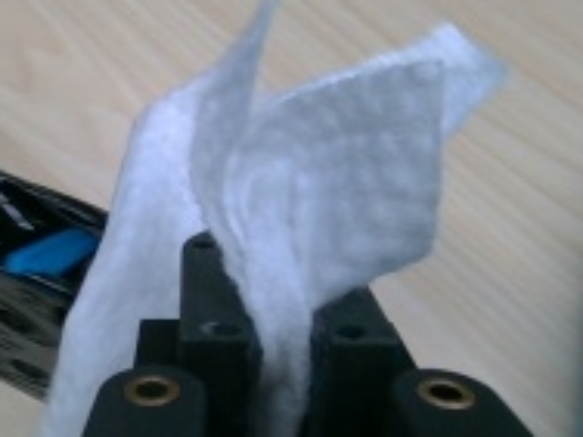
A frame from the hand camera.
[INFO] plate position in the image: no plate visible
